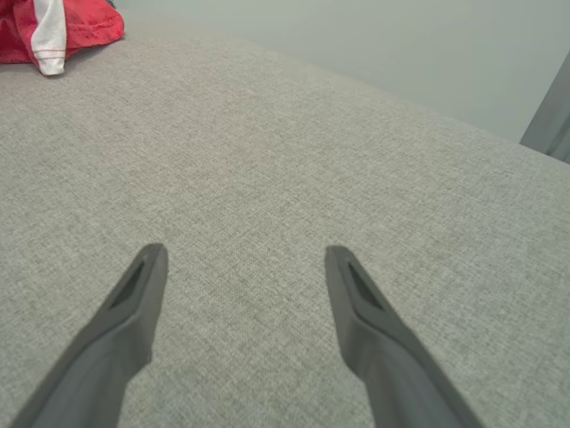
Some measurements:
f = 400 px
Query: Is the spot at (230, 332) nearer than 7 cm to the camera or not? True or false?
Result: false
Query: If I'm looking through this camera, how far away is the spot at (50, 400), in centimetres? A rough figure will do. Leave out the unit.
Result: 6
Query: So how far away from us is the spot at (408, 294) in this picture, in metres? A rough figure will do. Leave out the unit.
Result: 0.16
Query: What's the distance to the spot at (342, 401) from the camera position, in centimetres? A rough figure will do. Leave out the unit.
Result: 13
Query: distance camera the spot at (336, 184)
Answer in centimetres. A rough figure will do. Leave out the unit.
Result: 22
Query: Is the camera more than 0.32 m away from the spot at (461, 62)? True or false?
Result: true
